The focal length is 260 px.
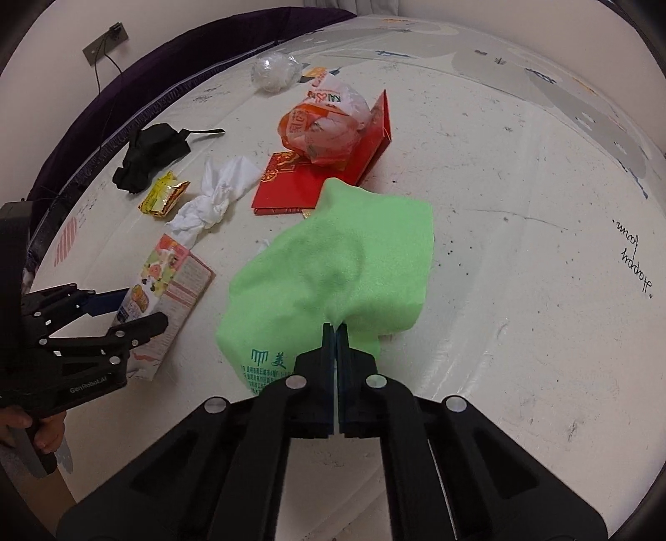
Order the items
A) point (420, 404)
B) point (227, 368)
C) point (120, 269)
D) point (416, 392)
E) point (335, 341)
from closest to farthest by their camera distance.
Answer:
1. point (420, 404)
2. point (335, 341)
3. point (416, 392)
4. point (227, 368)
5. point (120, 269)

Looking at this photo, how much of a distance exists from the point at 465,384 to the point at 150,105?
33.60 inches

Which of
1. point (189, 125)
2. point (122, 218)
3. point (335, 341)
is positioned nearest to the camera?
point (335, 341)

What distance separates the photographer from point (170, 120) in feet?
1.308

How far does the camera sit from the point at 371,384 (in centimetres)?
7.7

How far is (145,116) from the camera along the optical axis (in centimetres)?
47.0

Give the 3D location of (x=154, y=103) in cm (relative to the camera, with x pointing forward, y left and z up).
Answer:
(46.8, 49.6, 45.6)

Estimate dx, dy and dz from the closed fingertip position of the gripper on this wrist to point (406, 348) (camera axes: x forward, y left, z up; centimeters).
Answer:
(2.5, -4.7, -1.5)

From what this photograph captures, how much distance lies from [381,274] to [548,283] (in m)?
0.156

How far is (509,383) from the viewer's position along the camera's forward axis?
12.9 cm

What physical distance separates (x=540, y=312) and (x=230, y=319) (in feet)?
0.720

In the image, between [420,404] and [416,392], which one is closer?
[420,404]

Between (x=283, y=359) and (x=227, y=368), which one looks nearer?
(x=283, y=359)

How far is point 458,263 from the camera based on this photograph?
0.172 meters

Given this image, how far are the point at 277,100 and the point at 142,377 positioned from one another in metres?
0.387

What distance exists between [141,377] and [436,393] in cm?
22.4

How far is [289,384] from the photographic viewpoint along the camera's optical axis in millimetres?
77

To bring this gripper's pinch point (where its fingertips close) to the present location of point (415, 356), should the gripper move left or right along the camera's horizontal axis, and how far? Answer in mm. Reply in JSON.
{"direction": "right", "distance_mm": 52}

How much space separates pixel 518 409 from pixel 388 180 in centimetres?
21.4

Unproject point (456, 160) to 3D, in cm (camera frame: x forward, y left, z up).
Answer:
(21.4, -12.1, 10.5)

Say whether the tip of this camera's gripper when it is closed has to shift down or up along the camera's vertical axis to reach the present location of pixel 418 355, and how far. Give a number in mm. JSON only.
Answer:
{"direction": "down", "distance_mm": 20}

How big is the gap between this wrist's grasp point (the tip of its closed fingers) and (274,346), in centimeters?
3.3

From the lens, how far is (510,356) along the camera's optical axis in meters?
0.137

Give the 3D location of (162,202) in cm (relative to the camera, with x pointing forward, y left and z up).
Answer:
(22.6, 18.4, 7.1)

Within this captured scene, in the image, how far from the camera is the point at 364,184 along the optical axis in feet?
0.715

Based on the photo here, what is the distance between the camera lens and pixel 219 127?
12.33 inches

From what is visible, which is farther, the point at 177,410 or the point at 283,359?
the point at 177,410
